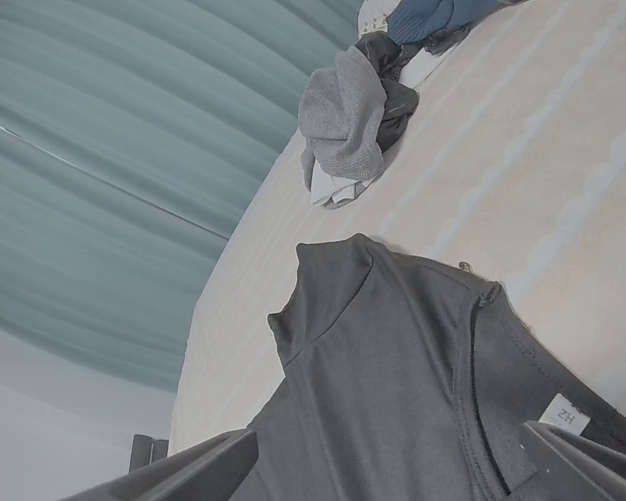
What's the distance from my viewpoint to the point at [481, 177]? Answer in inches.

The camera sees the point at [481, 177] at a depth of 7.9 inches.

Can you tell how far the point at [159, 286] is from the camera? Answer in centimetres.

The point at [159, 286] is at a depth of 185.3 centimetres.

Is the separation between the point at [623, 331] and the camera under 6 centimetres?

no

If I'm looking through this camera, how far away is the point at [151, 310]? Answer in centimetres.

The estimated depth of the point at [151, 310] from the camera is 193.7 centimetres.

